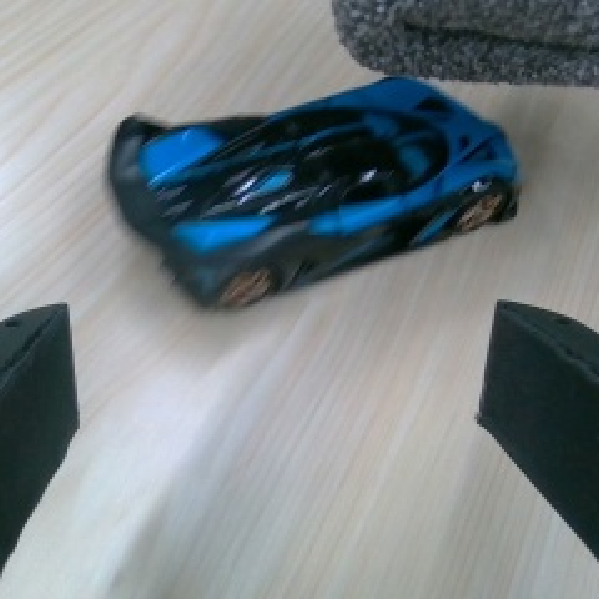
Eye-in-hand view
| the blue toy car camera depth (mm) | 174 |
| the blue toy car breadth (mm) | 63 |
